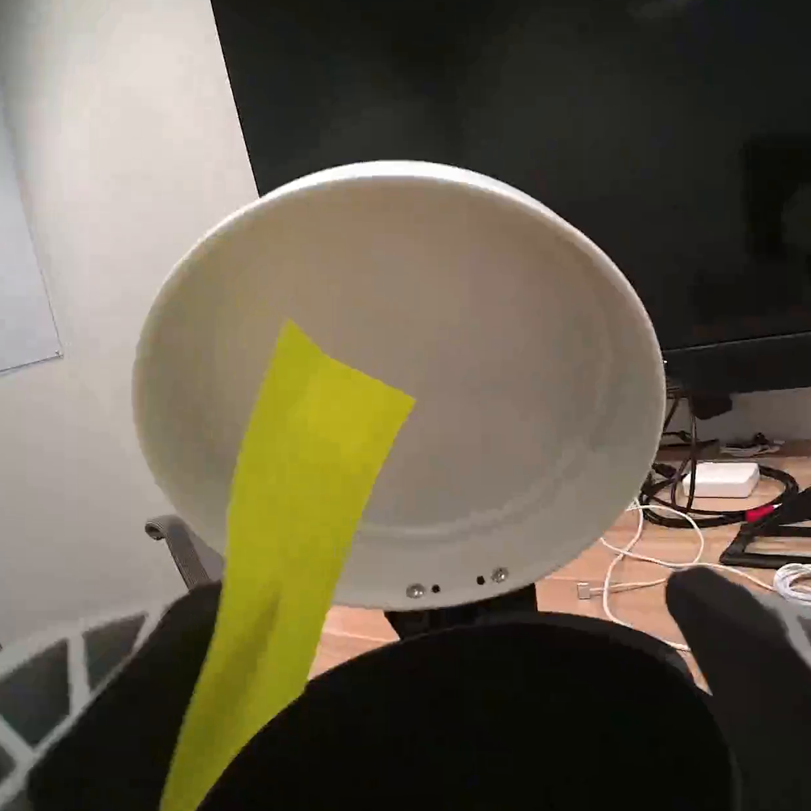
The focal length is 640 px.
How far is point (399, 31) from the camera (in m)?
1.047
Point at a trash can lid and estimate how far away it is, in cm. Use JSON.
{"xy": [445, 283], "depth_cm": 20.6}
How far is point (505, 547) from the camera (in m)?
0.263
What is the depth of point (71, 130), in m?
1.898
